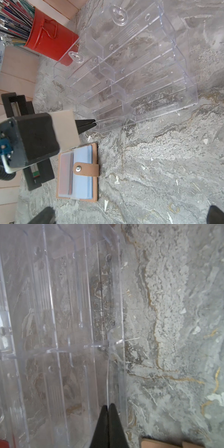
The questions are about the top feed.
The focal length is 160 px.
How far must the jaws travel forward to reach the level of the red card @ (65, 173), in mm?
220 millimeters
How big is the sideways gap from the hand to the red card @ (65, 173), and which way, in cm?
left by 15.7 centimeters
